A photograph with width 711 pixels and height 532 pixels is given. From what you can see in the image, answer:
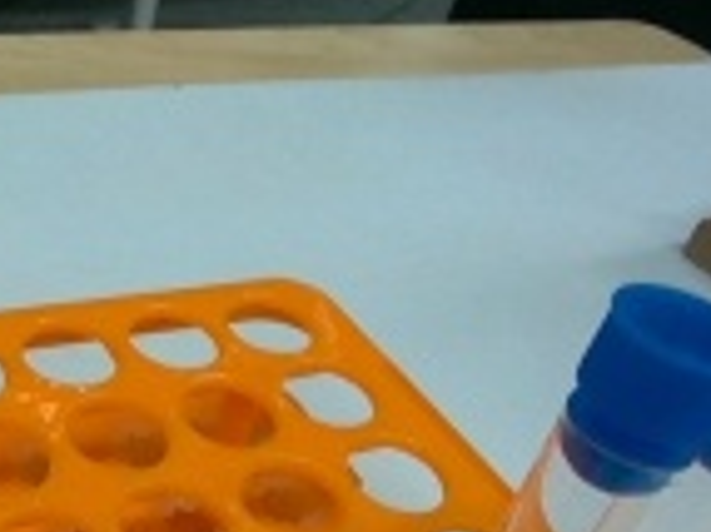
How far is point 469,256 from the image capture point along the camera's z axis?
38.0 cm

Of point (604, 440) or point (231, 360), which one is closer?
point (604, 440)

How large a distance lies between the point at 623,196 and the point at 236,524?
312 mm

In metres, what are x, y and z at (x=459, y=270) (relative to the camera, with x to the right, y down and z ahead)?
(0.032, 0.002, 0.370)

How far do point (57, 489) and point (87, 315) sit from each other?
4.9 cm

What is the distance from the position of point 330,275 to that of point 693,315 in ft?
0.73

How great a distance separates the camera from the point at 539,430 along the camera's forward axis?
30.9cm

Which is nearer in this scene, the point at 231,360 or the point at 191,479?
the point at 191,479

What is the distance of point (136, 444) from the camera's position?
7.42 inches

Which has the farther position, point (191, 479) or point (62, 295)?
point (62, 295)

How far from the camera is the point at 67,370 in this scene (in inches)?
8.47

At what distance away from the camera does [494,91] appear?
51.3 cm

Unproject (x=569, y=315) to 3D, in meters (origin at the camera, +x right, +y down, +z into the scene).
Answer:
(0.065, 0.017, 0.365)

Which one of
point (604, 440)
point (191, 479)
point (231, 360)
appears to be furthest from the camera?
point (231, 360)

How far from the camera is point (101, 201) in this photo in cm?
34.2

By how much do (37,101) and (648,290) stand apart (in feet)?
1.01

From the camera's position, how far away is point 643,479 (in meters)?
0.13

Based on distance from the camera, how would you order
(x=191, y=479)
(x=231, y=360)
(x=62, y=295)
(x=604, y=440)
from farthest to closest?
(x=62, y=295), (x=231, y=360), (x=191, y=479), (x=604, y=440)

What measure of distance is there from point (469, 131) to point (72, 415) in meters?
0.31

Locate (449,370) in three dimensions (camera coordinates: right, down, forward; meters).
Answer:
(0.025, 0.030, 0.321)

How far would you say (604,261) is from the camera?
405 millimetres

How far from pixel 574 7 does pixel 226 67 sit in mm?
1092

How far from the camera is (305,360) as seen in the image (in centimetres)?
21.9
